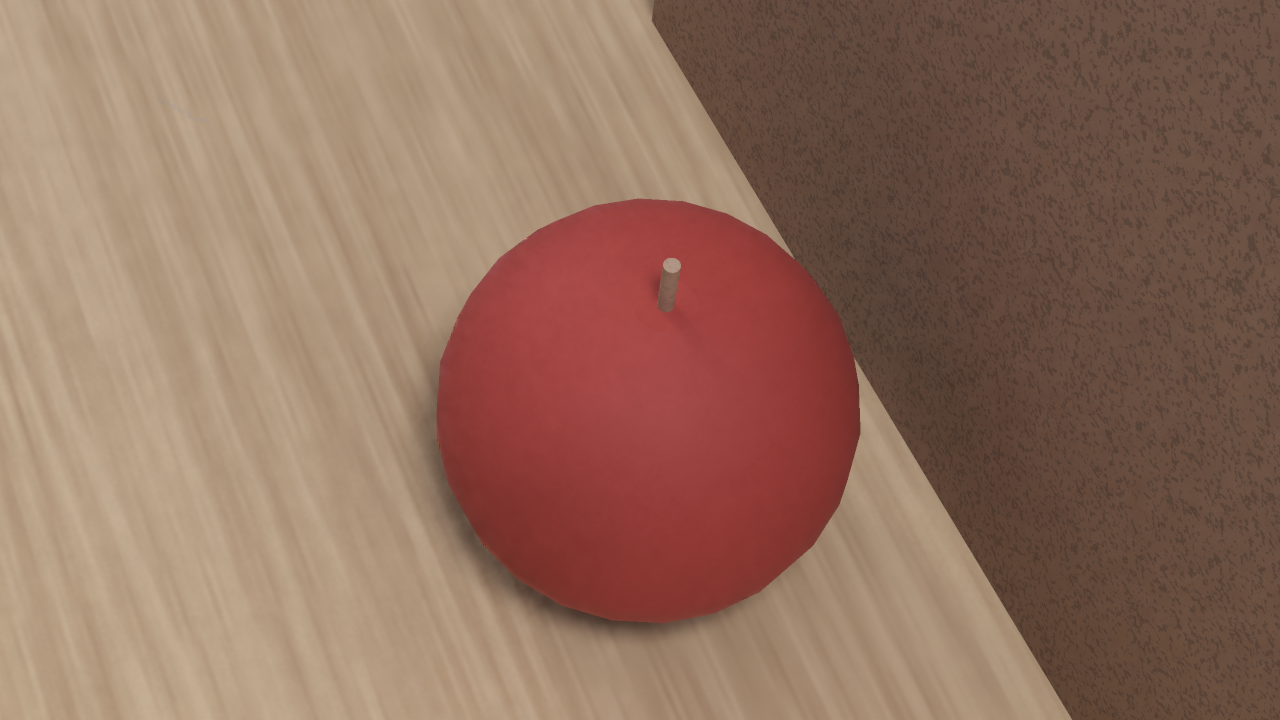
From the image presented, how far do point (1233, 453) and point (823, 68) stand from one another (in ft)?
0.347

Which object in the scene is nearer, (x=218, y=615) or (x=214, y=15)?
(x=218, y=615)

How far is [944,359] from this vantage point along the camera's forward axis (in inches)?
14.38

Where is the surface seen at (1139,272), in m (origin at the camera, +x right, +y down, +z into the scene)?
(0.064, -0.011, 0.300)

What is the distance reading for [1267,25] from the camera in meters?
0.256

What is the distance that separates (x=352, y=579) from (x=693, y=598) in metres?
0.061

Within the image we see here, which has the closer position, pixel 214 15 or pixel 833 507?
pixel 833 507

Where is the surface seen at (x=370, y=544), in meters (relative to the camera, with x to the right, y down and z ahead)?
(-0.043, 0.030, 0.374)

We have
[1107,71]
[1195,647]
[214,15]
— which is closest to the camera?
[1107,71]

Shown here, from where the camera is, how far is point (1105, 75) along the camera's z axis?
0.292m

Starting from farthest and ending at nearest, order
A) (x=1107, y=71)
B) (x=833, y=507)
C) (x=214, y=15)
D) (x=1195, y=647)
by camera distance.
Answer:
(x=214, y=15), (x=833, y=507), (x=1195, y=647), (x=1107, y=71)

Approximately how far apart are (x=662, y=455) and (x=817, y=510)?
0.029 m

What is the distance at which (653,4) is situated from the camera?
0.437 m

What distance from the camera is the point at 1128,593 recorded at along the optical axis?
33.4cm

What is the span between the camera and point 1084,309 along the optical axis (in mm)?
317

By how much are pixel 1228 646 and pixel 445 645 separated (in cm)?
12.2

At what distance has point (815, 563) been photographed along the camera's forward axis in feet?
1.241

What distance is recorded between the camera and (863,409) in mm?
394

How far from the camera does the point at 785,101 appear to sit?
389mm

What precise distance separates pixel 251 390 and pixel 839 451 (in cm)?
10.4

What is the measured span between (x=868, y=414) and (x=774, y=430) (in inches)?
2.62

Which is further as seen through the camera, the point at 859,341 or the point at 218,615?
the point at 859,341

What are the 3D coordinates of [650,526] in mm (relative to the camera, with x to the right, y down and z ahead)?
(1, 23, 328)
